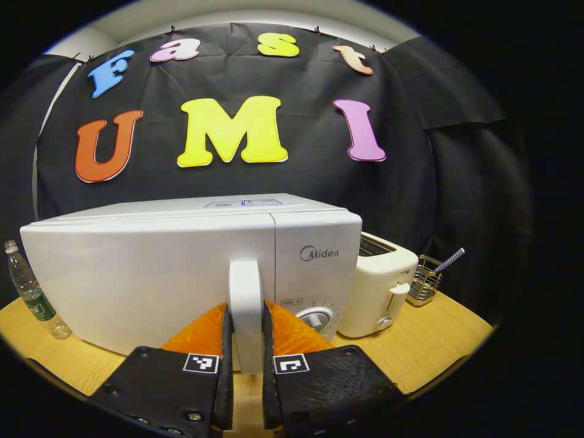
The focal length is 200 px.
* **the cream toaster at x=378, y=286 z-depth:** 225 millimetres
* **point x=395, y=128 z-depth:** 671 millimetres
* **the white microwave at x=151, y=274 z-depth:** 121 millimetres
